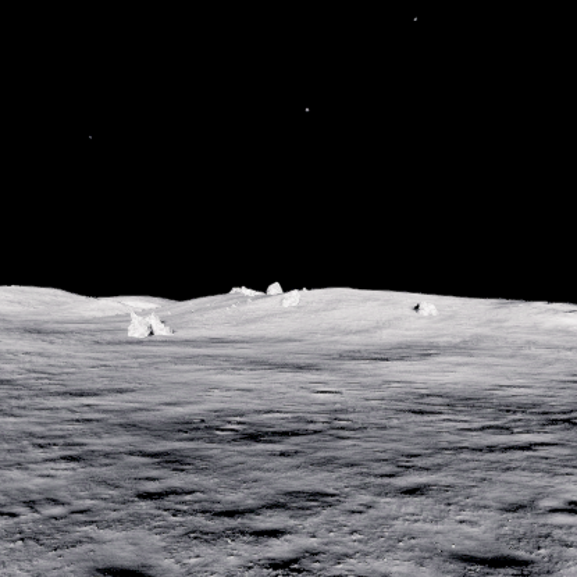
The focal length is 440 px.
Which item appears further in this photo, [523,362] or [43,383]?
[523,362]

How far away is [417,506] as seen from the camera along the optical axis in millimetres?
9508

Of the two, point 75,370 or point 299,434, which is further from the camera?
point 75,370

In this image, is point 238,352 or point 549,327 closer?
point 238,352

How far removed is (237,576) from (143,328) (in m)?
55.9

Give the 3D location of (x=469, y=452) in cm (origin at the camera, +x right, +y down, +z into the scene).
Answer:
(543, 491, 1332)

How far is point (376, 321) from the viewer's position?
68562 millimetres

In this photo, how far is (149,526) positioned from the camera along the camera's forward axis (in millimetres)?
8753

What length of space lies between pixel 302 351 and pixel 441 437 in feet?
102

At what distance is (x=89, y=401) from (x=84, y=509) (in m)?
12.7

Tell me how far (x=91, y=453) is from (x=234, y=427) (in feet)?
15.7

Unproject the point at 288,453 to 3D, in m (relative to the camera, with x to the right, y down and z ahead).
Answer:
(0.05, 4.78, 13.21)

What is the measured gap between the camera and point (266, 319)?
2891 inches

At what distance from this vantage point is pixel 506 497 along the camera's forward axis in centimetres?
999

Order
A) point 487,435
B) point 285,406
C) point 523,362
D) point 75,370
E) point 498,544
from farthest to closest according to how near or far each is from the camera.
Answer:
point 523,362 > point 75,370 > point 285,406 > point 487,435 > point 498,544

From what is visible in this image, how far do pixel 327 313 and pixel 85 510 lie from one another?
66.1 meters

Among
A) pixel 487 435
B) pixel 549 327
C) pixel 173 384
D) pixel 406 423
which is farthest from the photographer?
pixel 549 327

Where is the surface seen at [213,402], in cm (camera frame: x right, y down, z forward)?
(-335, 523, 2104)

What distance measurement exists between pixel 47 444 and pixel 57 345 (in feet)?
121

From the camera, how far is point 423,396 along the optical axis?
22.9 m

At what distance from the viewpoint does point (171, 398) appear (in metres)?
22.1

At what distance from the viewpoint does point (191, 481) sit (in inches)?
434

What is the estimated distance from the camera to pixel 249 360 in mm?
37668
